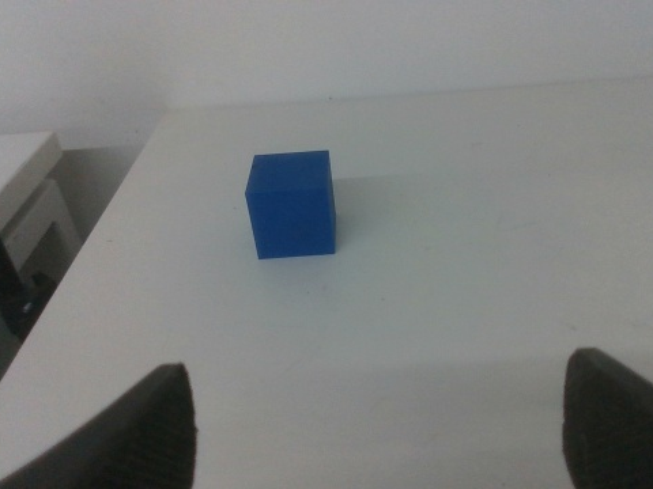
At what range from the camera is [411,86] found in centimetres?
59.7

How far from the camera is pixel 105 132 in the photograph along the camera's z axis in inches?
25.06

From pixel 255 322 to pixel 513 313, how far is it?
14.4 centimetres

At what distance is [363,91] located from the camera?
602 mm

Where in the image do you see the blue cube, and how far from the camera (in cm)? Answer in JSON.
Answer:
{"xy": [293, 204], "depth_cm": 37.4}

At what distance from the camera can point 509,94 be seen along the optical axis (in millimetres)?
596

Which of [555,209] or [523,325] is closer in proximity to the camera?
[523,325]

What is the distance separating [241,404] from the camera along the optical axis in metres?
0.301

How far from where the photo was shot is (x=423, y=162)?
49.4cm

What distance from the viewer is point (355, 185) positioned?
1.551ft

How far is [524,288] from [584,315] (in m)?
0.037

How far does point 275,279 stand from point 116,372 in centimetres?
10.5

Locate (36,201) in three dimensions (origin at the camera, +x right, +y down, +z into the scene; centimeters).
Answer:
(-25.2, -3.7, 55.6)

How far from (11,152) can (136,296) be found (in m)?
0.265

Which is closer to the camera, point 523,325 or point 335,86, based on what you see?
point 523,325

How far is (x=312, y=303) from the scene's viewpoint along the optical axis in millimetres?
360

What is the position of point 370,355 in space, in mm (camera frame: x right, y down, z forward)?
(23, 58, 319)

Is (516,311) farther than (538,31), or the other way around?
(538,31)
